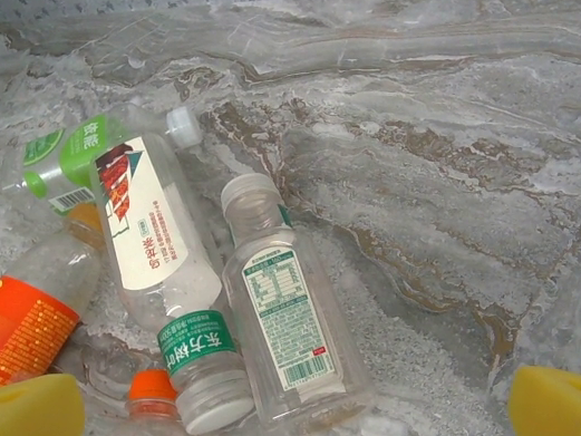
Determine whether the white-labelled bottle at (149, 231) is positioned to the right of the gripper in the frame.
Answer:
no
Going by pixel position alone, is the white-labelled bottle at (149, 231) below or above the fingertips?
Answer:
The white-labelled bottle at (149, 231) appears above the fingertips in the photo.
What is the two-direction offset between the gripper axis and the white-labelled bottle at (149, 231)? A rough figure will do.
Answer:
Shift 9 centimeters left and 4 centimeters down.
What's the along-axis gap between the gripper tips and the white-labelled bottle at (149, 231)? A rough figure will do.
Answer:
Around 17 centimeters forward.
